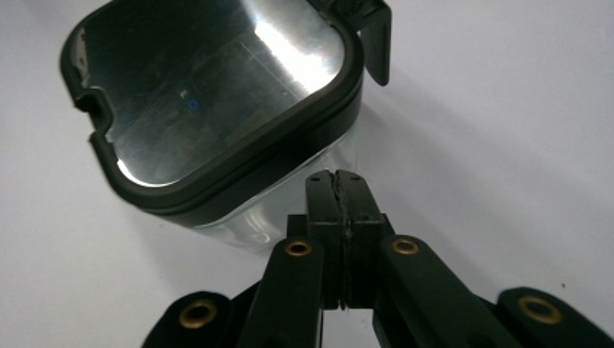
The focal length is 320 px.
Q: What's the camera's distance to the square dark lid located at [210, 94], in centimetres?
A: 8.5 centimetres
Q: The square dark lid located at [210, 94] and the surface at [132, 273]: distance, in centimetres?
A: 12.3 centimetres
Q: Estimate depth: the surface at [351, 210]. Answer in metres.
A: 0.080 metres
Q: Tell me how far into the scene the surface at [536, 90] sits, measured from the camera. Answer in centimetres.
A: 17.0 centimetres
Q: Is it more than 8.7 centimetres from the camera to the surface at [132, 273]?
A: yep
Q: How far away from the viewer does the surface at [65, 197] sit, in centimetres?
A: 18.1 centimetres
